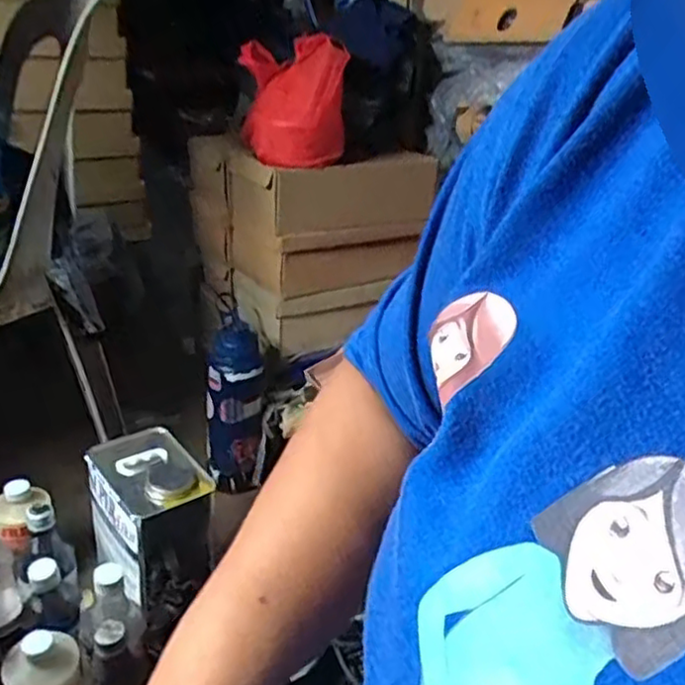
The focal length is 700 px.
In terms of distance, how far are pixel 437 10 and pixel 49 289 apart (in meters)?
0.710

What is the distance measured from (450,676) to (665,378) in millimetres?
90

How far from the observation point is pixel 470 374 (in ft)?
0.694

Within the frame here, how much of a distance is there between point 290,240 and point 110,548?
0.527 metres

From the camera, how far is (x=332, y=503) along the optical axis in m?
0.336

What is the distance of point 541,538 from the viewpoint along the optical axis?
0.173 m

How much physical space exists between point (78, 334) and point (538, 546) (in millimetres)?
929

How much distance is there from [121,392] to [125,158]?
2.931 ft

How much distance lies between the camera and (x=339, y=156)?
1110mm

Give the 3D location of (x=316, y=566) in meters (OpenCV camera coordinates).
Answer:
(-0.012, 0.101, 0.315)

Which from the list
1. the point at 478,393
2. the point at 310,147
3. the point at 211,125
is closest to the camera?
the point at 478,393

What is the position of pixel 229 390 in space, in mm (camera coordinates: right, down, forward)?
(-175, 74, 1080)

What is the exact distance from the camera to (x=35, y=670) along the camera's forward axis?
0.686 meters

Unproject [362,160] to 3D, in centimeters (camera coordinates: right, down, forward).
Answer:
(3.4, -30.5, 117.2)

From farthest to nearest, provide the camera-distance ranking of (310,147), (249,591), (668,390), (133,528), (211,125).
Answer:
(211,125) → (310,147) → (133,528) → (249,591) → (668,390)

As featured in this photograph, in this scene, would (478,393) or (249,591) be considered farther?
(249,591)

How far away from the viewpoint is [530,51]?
3.175 feet

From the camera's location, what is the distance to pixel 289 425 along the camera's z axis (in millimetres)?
1111

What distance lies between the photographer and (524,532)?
0.577 ft

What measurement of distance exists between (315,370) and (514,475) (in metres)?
0.984

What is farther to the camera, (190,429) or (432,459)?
(190,429)

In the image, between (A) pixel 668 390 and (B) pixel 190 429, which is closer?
(A) pixel 668 390

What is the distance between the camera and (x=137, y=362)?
1354mm
